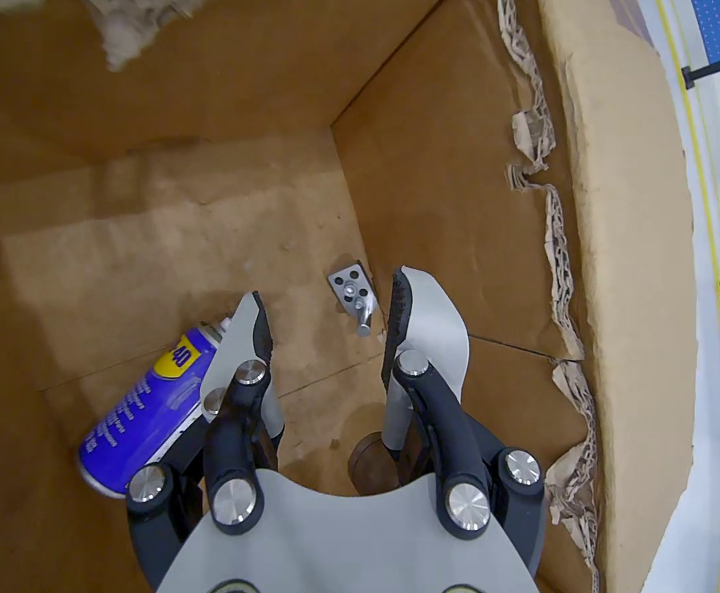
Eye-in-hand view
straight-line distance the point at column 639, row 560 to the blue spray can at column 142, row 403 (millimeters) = 269
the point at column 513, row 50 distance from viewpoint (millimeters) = 102
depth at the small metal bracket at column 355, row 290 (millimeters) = 226
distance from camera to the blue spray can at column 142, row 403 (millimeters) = 161
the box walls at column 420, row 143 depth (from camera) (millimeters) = 154
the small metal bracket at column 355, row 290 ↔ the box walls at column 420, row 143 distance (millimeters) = 108
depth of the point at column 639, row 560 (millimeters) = 153
